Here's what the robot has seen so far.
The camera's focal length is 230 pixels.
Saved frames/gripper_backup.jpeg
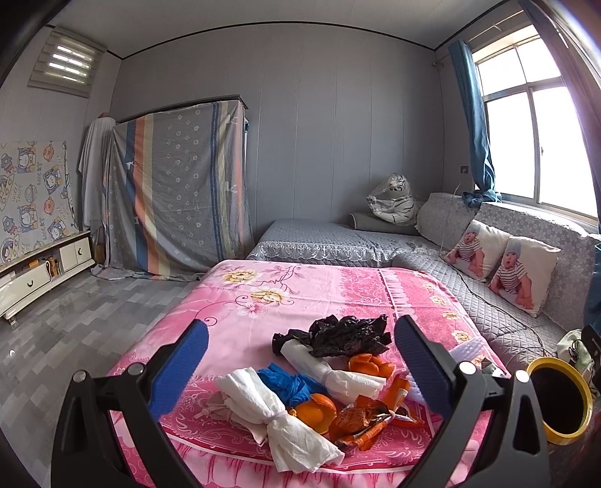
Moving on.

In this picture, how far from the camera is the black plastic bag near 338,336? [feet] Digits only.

1.0

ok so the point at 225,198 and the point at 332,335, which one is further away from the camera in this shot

point at 225,198

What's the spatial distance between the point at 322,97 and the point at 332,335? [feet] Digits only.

8.3

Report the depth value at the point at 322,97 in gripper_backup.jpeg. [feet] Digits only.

6.8

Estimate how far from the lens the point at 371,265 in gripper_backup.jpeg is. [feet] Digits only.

5.0

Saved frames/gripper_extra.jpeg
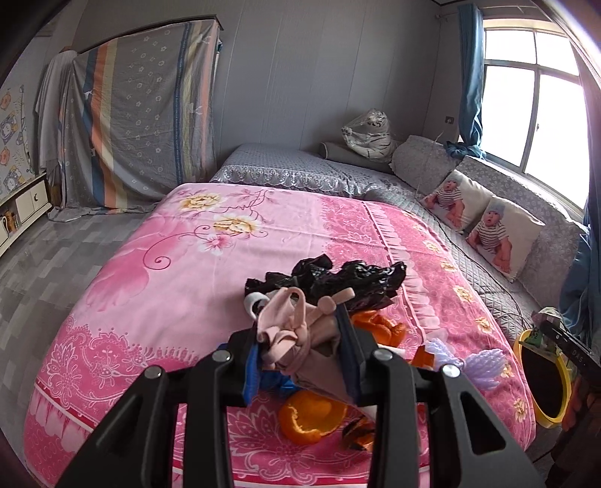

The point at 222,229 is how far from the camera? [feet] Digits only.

1.4

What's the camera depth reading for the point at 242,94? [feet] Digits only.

5.7

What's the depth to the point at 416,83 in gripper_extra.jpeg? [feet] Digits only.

5.9

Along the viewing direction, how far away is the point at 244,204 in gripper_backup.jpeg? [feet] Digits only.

6.6

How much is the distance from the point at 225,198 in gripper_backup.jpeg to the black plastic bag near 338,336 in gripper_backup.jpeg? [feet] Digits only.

5.9

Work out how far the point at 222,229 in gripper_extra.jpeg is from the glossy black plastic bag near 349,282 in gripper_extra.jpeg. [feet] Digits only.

1.0

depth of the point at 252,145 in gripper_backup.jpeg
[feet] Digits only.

7.3

